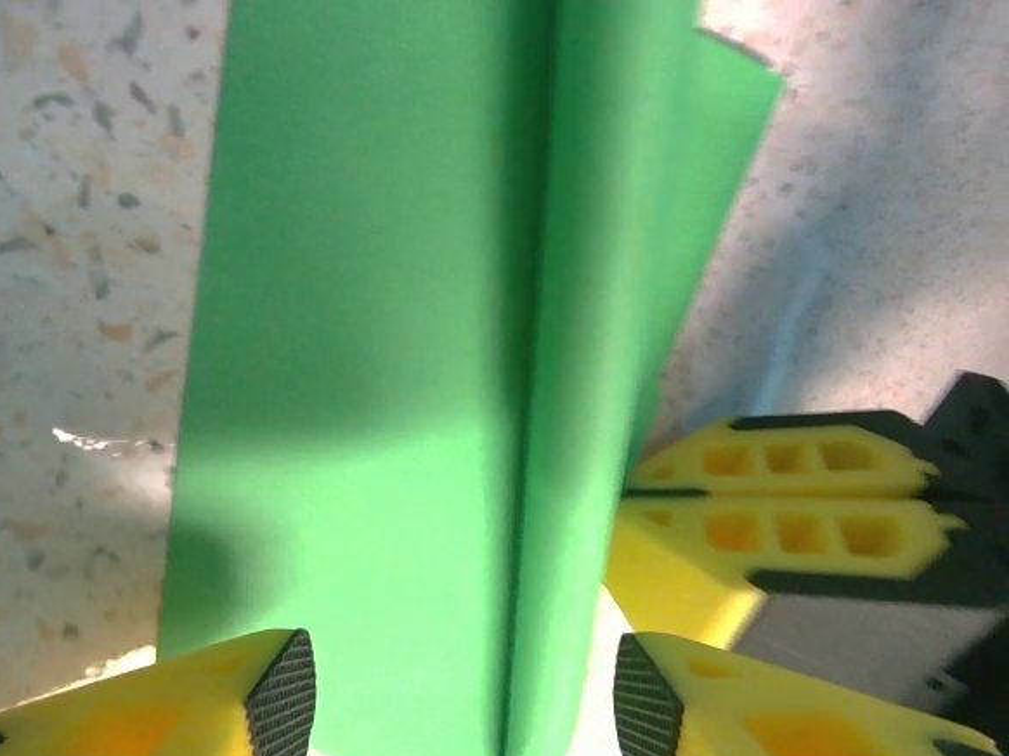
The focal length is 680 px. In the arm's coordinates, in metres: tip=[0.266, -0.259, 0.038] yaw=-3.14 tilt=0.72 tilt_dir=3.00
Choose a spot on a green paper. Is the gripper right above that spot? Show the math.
Green paper: at (356, 495)
Where the gripper would land: (360, 560)
Gap right in the image ~ 0.000 m
Gap up in the image ~ 0.013 m
Image right, in the arm's axes = (cos(yaw), sin(yaw)) = (cos(-3.14), sin(-3.14)) = (-1.000, -0.002)
Image up, in the arm's axes = (-sin(yaw), cos(yaw)) = (0.002, -1.000)
Move = gap right * image right + gap up * image up = 0.000 * (-1.000, -0.002) + 0.013 * (0.002, -1.000) = (0.000, -0.013) m
Goal = tip + move = (0.266, -0.259) + (0.000, -0.013) = (0.266, -0.272) m
Length of the move = sqrt(0.000**2 + (-0.013)**2) = 0.013 m
Lined up (within 0.02 m)? 0.013 < 0.02, so yes
